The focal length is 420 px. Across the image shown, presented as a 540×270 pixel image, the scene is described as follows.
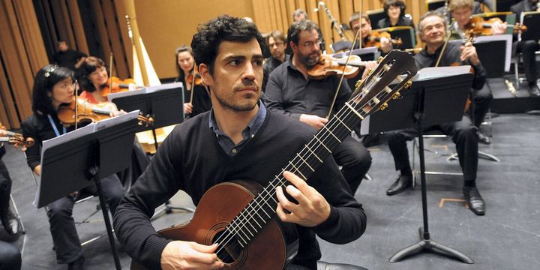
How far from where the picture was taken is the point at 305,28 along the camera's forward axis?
3354mm

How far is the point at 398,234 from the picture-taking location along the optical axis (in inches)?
116

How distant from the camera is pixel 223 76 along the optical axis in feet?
4.89

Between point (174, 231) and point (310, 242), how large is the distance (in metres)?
0.51

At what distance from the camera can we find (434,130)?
3566mm

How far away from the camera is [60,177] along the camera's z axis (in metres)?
2.27

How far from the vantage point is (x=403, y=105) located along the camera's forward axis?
2.71 meters

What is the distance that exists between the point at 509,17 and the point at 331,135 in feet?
14.7

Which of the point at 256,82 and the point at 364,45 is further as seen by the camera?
the point at 364,45

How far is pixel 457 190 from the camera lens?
3484 millimetres

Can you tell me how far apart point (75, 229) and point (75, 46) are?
7994 millimetres

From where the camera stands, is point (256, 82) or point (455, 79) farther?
point (455, 79)

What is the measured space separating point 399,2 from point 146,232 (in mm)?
5817

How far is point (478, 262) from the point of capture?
8.24ft

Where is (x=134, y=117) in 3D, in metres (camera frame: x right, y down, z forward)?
(-0.81, -0.11, 2.51)

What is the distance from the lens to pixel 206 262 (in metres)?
1.35

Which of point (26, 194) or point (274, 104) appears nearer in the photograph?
point (274, 104)

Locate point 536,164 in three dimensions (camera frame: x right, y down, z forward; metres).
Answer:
(2.35, 0.26, 3.70)

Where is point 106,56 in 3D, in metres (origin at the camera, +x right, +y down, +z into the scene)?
(-4.16, -1.99, 10.67)

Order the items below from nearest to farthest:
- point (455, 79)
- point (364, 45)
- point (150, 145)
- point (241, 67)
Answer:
point (241, 67)
point (455, 79)
point (150, 145)
point (364, 45)

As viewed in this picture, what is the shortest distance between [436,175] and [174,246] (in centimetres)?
303

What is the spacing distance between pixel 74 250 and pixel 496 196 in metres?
3.17

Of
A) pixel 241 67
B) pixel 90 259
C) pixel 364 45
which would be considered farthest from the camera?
pixel 364 45
